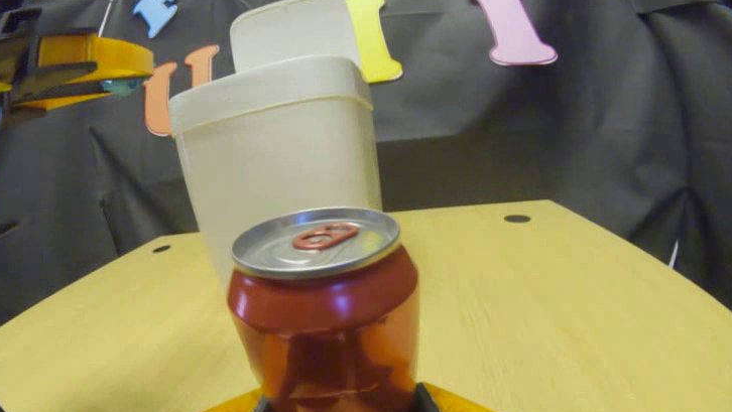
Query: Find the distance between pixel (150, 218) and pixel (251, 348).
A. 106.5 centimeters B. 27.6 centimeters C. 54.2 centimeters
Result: A
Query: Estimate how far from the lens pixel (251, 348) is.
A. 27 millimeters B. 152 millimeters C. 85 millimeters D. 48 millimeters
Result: C
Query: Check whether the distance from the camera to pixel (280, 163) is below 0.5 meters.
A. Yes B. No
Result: A
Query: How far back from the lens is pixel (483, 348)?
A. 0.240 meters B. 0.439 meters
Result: A
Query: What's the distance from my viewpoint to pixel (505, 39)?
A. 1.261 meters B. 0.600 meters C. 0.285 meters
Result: B
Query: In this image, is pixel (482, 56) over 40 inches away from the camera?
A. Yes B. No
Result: B
